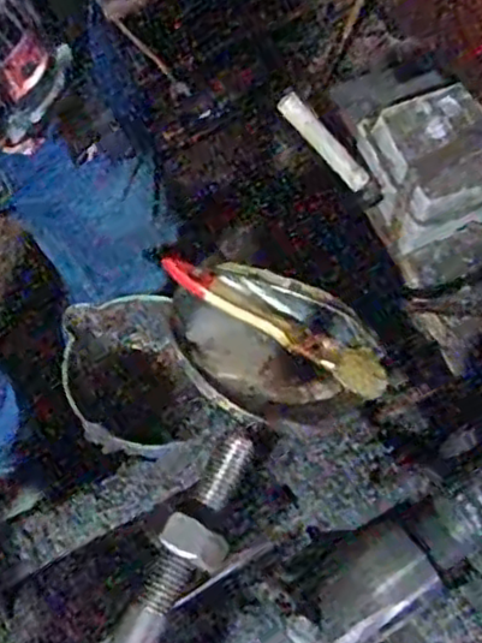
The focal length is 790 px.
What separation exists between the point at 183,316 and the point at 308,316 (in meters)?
0.09

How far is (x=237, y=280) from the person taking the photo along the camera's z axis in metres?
0.58

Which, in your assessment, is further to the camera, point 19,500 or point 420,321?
point 420,321

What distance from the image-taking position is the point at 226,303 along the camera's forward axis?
1.870ft

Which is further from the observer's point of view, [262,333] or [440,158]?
[440,158]

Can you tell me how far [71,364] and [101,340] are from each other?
3.1 cm

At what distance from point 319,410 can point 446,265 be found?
207 millimetres

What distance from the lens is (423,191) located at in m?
0.68

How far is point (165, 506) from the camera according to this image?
2.062ft

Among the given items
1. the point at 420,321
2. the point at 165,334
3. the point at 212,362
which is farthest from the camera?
the point at 420,321

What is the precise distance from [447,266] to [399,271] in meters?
0.05

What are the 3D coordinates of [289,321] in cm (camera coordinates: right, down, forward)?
(3.4, 0.0, 57.7)

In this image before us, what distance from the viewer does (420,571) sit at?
52.4 cm

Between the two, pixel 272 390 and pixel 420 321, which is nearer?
pixel 272 390

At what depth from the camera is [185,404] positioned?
59.6 centimetres

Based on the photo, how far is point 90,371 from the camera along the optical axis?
59.2 cm

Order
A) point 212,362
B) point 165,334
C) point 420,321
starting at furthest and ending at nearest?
1. point 420,321
2. point 165,334
3. point 212,362

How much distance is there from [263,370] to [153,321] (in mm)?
105

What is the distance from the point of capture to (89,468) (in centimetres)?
64.0

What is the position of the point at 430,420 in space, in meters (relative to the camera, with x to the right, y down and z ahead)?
(0.129, 0.067, 0.552)

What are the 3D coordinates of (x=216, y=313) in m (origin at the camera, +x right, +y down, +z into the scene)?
(-0.018, -0.006, 0.574)

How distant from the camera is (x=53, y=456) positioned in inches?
25.19

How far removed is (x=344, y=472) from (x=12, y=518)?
0.26 metres
